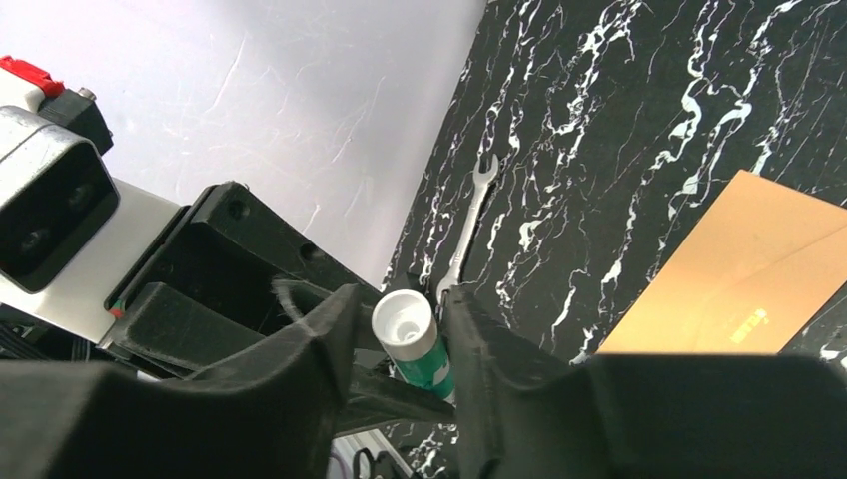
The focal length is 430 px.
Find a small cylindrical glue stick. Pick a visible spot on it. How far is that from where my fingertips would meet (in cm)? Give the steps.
Where the fingertips would meet: pixel (401, 295), depth ≈ 14.9 cm
Small cylindrical glue stick: pixel (404, 324), depth ≈ 13.9 cm
Forward = object depth − fingertip depth = 13.9 − 14.9 = -1.0 cm
Right of the fingertips ≈ 0.1 cm
Down from the fingertips ≈ 0.8 cm
Straight-line distance = √(forward² + right² + down²) = √((-1.0)² + 0.1² + 0.8²) = 1.3 cm
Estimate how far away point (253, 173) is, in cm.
63.4
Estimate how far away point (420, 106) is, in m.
0.759
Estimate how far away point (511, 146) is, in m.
0.600
